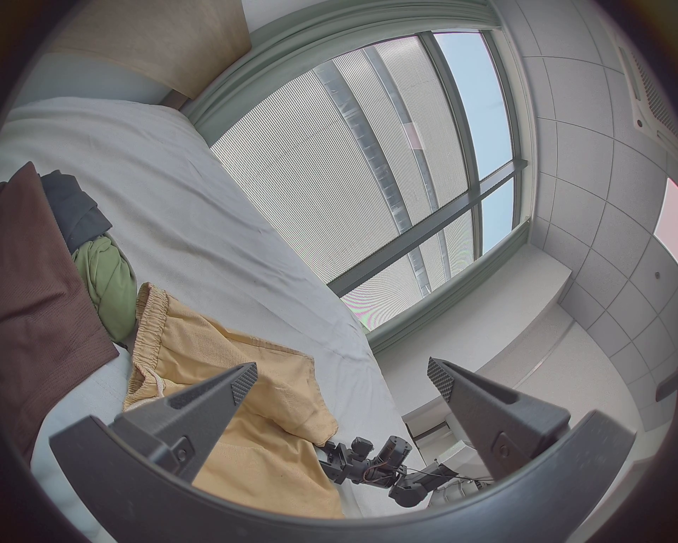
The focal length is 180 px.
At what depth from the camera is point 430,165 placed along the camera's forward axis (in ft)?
4.069

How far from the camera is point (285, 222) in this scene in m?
1.187

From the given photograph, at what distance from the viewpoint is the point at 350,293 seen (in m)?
1.588

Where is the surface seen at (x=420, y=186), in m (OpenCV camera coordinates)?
(0.660, -0.688, 1.325)

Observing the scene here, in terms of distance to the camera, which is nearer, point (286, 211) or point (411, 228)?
point (286, 211)

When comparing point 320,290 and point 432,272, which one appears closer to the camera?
point 320,290

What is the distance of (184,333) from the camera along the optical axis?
17.2 centimetres

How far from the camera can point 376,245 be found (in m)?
1.530

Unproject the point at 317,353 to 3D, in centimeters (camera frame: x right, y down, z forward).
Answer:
(-7.1, 28.2, 59.7)

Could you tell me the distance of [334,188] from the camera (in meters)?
1.160

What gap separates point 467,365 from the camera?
5.067ft

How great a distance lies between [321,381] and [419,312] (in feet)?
5.311

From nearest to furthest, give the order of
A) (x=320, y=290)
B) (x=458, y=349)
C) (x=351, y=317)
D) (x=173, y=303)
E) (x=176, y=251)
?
(x=173, y=303), (x=176, y=251), (x=320, y=290), (x=351, y=317), (x=458, y=349)

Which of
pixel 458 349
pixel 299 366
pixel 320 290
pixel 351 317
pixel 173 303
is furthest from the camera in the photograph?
pixel 458 349

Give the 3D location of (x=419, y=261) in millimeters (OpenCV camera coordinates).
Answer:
(757, -100, 1635)

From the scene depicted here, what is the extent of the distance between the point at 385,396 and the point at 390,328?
944mm

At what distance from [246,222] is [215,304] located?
0.471 metres

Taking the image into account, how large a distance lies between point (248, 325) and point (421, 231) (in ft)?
4.902

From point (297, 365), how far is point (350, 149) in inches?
47.40

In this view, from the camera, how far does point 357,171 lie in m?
1.138

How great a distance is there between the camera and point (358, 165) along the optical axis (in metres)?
1.115

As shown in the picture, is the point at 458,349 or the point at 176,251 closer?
the point at 176,251

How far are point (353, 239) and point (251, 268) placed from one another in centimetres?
100.1
